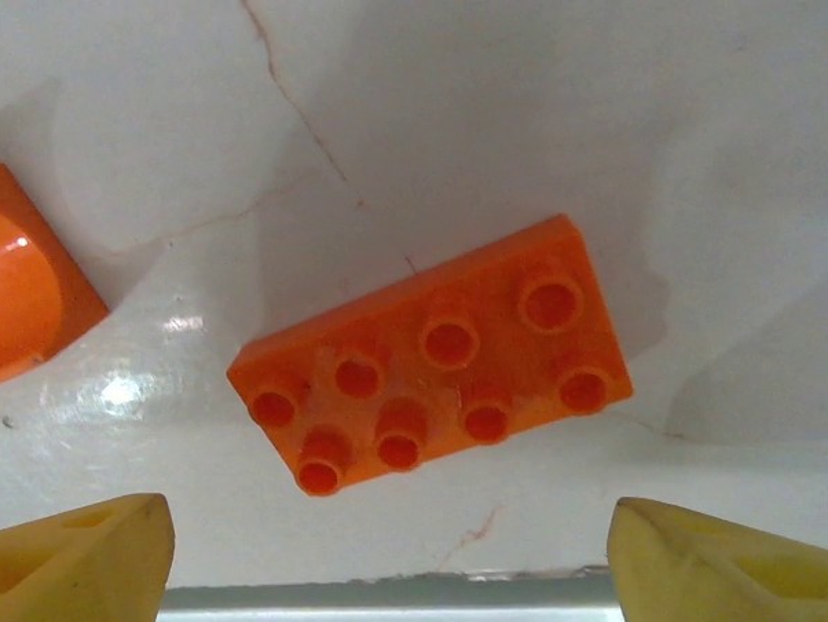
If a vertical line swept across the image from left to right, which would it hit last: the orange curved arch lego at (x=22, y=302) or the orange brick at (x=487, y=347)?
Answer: The orange brick.
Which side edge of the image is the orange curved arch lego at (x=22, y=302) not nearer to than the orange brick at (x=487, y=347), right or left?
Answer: Right.
